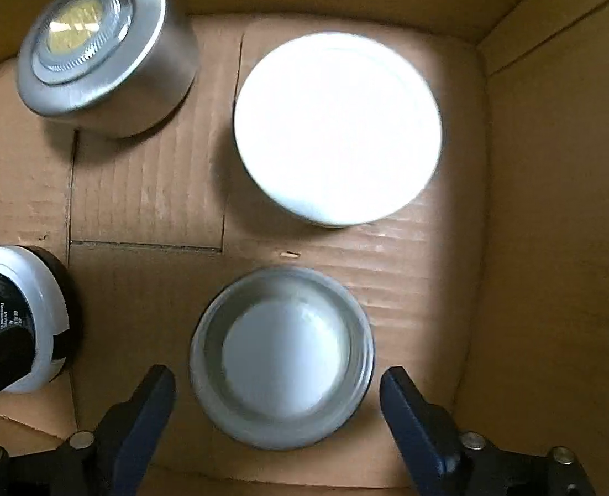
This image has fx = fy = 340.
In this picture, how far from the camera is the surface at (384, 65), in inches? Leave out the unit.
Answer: 3.9
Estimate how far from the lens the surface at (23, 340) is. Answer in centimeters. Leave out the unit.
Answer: 10.2
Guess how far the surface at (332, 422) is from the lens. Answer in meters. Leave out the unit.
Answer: 0.106
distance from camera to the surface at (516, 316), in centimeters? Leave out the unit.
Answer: 11.5
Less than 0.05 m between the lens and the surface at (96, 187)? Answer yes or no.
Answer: No.
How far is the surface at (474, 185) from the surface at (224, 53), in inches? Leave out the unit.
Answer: 5.0
